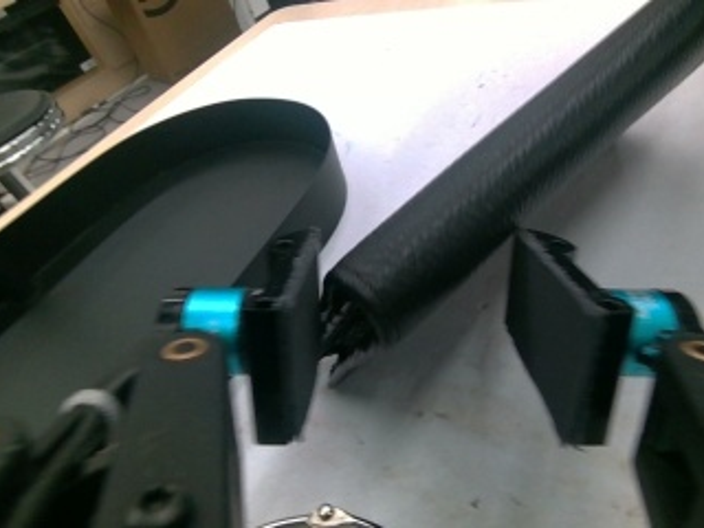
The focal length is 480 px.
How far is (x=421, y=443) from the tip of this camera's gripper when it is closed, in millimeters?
57

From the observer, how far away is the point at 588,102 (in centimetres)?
12.5

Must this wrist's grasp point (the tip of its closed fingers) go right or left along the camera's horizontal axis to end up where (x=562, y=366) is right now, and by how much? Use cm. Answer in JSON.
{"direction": "right", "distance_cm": 2.4}

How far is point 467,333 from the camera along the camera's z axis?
0.168 meters

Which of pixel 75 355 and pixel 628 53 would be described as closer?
pixel 628 53

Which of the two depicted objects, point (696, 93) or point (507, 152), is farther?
point (696, 93)

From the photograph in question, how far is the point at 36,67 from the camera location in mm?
2346

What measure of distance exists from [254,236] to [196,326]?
160 mm

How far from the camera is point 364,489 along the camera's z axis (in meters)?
0.140

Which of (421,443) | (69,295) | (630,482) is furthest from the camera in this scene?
(69,295)

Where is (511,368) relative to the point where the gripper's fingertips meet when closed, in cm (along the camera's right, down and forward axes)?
(3.7, 2.7, 4.1)

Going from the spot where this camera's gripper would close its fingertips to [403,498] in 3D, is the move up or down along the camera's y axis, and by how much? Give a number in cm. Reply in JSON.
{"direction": "down", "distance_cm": 5.9}

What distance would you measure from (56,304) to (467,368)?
0.679 ft

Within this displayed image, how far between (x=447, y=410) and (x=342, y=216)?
11.3cm

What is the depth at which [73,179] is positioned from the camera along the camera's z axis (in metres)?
0.273

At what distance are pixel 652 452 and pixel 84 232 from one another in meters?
0.292

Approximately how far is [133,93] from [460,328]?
2.641 meters

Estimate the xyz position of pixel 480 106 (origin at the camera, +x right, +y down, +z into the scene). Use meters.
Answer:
(0.075, -0.091, 0.273)

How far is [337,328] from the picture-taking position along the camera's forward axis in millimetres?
114

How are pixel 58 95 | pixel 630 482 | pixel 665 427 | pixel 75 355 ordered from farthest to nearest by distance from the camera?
pixel 58 95 → pixel 75 355 → pixel 630 482 → pixel 665 427

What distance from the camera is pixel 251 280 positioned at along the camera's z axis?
18.2 centimetres

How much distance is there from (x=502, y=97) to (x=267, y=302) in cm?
23.8

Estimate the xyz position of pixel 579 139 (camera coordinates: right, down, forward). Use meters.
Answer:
(0.060, -0.033, 0.124)

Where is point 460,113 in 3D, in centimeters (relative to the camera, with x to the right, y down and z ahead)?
(6.3, -8.7, 27.3)

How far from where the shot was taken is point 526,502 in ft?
0.411

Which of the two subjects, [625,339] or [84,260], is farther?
[84,260]

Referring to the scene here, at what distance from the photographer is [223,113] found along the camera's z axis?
292 mm
